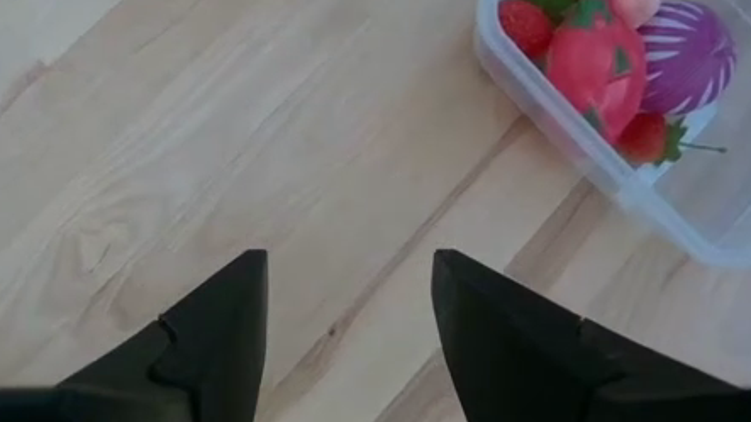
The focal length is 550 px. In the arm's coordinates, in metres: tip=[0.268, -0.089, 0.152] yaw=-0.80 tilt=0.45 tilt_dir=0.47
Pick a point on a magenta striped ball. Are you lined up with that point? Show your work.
Magenta striped ball: at (685, 34)
Going straight down, the gripper lands at: (280, 248)
Error right in the image ≈ 0.186 m
Error up in the image ≈ 0.098 m
Image right, in the arm's axes = (cos(yaw), sin(yaw)) = (cos(-0.80), sin(-0.80)) = (0.697, -0.717)
Image up, in the arm's axes = (-sin(yaw), cos(yaw)) = (0.717, 0.697)
Move = error right × image right + error up × image up = 0.186 × (0.697, -0.717) + 0.098 × (0.717, 0.697) = (0.200, -0.065) m
Goal = tip + move = (0.268, -0.089) + (0.200, -0.065) = (0.468, -0.154) m
Length of the move = √(0.200² + (-0.065)²) = 0.210 m
Lined up (within 0.02 m)? 0.210 ≥ 0.02, so no
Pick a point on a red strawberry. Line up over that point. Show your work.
Red strawberry: at (524, 22)
Going straight down, the gripper lands at: (280, 248)
Error right in the image ≈ 0.112 m
Error up in the image ≈ 0.106 m
Image right, in the arm's axes = (cos(yaw), sin(yaw)) = (cos(-0.80), sin(-0.80)) = (0.697, -0.717)
Image up, in the arm's axes = (-sin(yaw), cos(yaw)) = (0.717, 0.697)
Move = error right × image right + error up × image up = 0.112 × (0.697, -0.717) + 0.106 × (0.717, 0.697) = (0.154, -0.006) m
Goal = tip + move = (0.268, -0.089) + (0.154, -0.006) = (0.422, -0.095) m
Length of the move = √(0.154² + (-0.006)²) = 0.154 m
Lined up to begin with (within 0.02 m)? 0.154 ≥ 0.02, so no
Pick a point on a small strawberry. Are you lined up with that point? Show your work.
Small strawberry: at (648, 143)
Going straight down, the gripper lands at: (280, 248)
Error right in the image ≈ 0.182 m
Error up in the image ≈ 0.051 m
Image right, in the arm's axes = (cos(yaw), sin(yaw)) = (cos(-0.80), sin(-0.80)) = (0.697, -0.717)
Image up, in the arm's axes = (-sin(yaw), cos(yaw)) = (0.717, 0.697)
Move = error right × image right + error up × image up = 0.182 × (0.697, -0.717) + 0.051 × (0.717, 0.697) = (0.163, -0.095) m
Goal = tip + move = (0.268, -0.089) + (0.163, -0.095) = (0.431, -0.184) m
Length of the move = √(0.163² + (-0.095)²) = 0.189 m
Lined up (within 0.02 m)? 0.189 ≥ 0.02, so no
